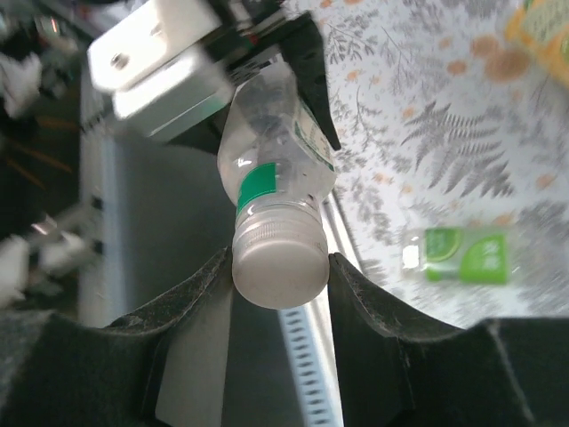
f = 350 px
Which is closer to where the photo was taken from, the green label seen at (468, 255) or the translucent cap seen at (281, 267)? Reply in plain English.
The nearer to the camera, of the green label seen at (468, 255) and the translucent cap seen at (281, 267), is the translucent cap.
